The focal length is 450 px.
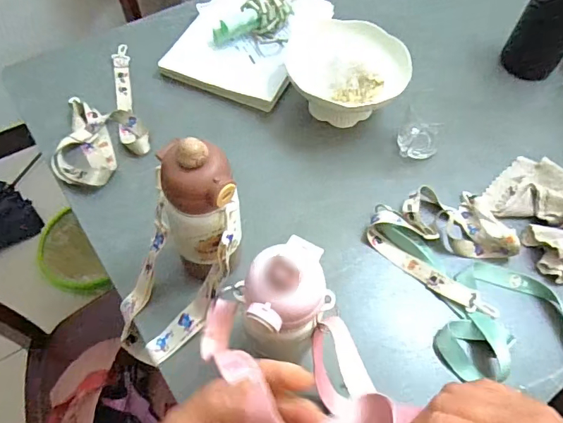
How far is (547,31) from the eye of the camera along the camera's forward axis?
0.735 meters

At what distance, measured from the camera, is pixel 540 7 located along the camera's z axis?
719 mm

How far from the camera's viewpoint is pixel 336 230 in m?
0.626

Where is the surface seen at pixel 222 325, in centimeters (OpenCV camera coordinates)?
(-5.4, 10.5, 41.3)

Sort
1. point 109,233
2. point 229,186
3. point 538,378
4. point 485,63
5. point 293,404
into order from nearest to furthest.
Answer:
point 293,404, point 229,186, point 538,378, point 109,233, point 485,63

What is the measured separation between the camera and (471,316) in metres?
0.566

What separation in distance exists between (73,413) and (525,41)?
3.131 feet

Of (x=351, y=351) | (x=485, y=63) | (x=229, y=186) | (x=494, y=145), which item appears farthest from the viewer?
(x=485, y=63)

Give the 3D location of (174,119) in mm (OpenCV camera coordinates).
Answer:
(-173, -148, 722)

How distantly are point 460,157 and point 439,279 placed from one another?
226 millimetres

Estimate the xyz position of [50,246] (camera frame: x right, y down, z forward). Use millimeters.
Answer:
(-615, 92, 1195)

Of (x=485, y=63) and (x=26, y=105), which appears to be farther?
(x=485, y=63)

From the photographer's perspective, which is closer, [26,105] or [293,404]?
[293,404]

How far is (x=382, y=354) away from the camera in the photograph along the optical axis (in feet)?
1.816

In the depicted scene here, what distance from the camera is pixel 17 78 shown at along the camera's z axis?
29.64 inches

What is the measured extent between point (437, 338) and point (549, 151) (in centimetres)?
39.7

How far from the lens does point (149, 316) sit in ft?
1.853

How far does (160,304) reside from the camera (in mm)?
576

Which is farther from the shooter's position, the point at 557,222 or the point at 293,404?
the point at 557,222

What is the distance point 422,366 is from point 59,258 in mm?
995

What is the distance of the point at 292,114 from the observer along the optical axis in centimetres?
74.9

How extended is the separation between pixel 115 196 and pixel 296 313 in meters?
0.388

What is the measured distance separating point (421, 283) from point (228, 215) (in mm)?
289
